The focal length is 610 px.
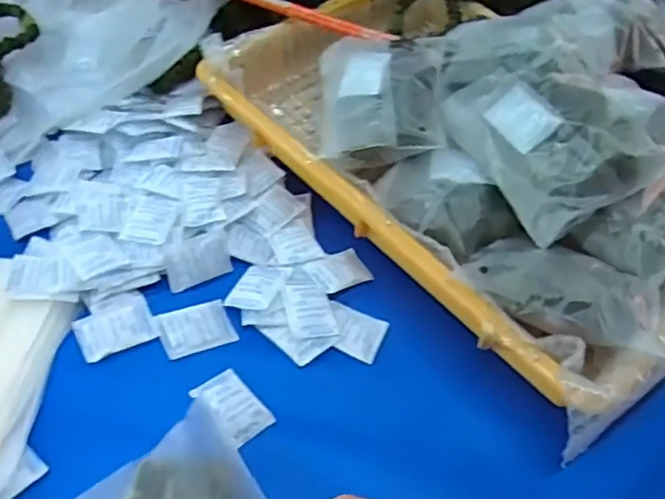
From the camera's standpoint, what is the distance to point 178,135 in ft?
1.692

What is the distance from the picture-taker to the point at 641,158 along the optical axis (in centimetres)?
39.5

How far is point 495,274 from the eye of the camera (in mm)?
382

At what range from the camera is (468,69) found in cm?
48.2

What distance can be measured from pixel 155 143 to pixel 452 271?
26.8 cm

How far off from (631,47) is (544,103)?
16.2 cm

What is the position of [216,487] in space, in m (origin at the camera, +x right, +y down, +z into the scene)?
(-0.058, 0.120, 0.308)

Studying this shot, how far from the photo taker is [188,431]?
1.076 ft

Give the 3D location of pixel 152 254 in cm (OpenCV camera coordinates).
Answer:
(-12.4, 0.4, 42.2)

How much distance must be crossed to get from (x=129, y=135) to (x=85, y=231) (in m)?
0.109

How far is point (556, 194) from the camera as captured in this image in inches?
15.53

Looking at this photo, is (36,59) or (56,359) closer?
(56,359)

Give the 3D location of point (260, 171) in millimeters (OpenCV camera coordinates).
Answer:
(-58, -63, 494)

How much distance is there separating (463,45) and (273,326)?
0.282 m

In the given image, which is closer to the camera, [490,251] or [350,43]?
[490,251]

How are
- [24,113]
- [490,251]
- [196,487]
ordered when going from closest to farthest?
[196,487] → [490,251] → [24,113]

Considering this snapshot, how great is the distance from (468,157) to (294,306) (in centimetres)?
16.2

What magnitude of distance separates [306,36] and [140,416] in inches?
14.02

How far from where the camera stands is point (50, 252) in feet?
1.395

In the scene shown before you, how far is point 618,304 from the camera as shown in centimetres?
35.9

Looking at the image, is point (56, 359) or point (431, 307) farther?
point (431, 307)

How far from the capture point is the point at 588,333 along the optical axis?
35.6 centimetres

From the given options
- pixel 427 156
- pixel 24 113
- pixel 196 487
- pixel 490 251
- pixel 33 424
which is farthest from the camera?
pixel 24 113
